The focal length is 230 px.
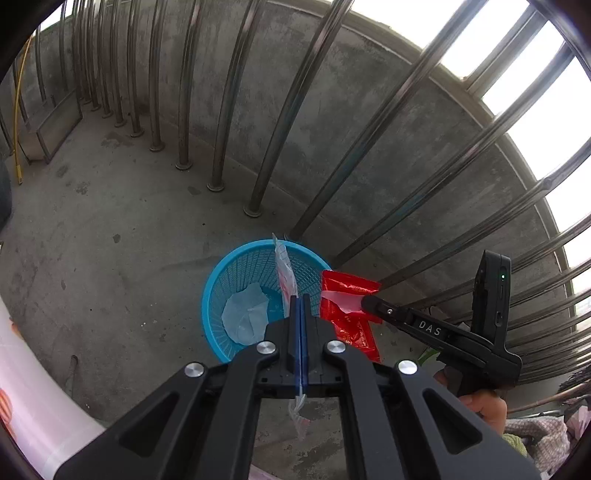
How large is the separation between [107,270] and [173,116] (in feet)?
1.788

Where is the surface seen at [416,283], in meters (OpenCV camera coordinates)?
(0.438, 0.122, 0.741)

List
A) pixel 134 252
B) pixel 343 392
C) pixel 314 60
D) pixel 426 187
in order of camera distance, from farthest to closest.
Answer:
pixel 134 252 > pixel 426 187 > pixel 314 60 > pixel 343 392

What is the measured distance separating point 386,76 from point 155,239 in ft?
2.160

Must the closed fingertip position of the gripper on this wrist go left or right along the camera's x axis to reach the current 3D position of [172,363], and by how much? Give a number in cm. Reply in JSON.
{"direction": "left", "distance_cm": 28.3}

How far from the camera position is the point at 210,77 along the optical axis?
1.515 feet

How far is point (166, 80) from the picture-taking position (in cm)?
47.9

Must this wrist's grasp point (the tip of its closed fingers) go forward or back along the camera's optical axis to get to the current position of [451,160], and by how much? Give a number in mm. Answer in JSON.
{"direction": "forward", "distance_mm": 192}

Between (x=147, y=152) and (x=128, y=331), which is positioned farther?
(x=147, y=152)

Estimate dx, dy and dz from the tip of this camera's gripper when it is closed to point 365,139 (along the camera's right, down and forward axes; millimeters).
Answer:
(115, -217, 202)

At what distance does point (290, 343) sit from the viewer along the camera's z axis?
83 millimetres

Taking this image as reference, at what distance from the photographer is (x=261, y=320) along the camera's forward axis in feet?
1.559

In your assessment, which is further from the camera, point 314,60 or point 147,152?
point 147,152

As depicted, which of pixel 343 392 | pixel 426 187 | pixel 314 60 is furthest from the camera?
pixel 426 187

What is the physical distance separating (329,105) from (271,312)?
473 millimetres

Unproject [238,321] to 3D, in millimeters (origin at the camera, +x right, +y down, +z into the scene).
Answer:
(-121, 150, 449)

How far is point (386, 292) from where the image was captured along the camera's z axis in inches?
28.29

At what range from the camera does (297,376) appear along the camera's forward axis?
0.228ft

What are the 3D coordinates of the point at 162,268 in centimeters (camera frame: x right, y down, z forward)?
(-33.7, 4.7, 50.1)

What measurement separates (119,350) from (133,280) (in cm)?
18.3

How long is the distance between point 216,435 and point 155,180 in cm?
74.1

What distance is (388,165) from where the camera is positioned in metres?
0.479

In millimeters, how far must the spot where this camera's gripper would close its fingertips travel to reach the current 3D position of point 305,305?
23

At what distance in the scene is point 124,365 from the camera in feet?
1.209

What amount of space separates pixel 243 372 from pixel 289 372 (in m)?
0.016

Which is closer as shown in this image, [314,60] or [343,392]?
[343,392]

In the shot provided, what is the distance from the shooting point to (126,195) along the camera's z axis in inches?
21.10
